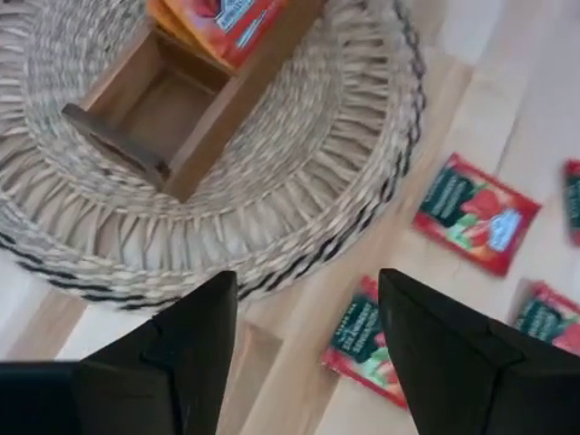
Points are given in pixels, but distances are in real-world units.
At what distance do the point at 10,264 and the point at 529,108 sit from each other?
0.407m

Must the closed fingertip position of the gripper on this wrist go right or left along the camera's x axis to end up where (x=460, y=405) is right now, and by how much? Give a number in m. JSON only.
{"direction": "right", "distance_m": 0.024}

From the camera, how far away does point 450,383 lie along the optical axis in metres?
0.072

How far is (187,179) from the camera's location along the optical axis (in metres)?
0.254

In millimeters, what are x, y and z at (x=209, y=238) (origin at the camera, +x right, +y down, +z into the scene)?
(-57, 15, 274)

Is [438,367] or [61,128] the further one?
[61,128]

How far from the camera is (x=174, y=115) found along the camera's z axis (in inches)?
11.22

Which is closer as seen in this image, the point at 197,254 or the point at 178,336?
the point at 178,336

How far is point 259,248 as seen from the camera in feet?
0.900

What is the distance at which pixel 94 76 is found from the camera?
29.7 centimetres

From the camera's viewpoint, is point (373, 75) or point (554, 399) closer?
point (554, 399)

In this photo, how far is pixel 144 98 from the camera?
0.921ft

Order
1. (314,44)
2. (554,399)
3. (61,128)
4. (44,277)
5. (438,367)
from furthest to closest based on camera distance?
(314,44)
(61,128)
(44,277)
(438,367)
(554,399)

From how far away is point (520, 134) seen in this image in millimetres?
310

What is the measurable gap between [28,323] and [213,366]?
242 mm

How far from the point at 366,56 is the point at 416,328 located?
0.278 meters

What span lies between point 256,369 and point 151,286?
9.0 centimetres

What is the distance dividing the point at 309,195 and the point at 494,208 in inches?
5.29

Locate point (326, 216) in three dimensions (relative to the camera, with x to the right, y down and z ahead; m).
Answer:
(0.026, 0.000, 0.281)

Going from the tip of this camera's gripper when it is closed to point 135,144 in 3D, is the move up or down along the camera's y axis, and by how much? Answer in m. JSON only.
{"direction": "up", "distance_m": 0.062}

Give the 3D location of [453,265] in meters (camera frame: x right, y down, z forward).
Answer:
(0.116, 0.034, 0.282)

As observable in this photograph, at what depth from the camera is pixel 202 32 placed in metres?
0.250

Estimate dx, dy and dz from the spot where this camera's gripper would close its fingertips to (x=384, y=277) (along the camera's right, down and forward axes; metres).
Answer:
(0.019, -0.005, -0.008)

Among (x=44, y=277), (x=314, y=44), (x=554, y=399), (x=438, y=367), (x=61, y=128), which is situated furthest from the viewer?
(x=314, y=44)

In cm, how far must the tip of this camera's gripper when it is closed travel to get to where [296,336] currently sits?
16.6

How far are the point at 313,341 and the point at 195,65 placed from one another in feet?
0.679

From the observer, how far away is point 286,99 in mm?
301
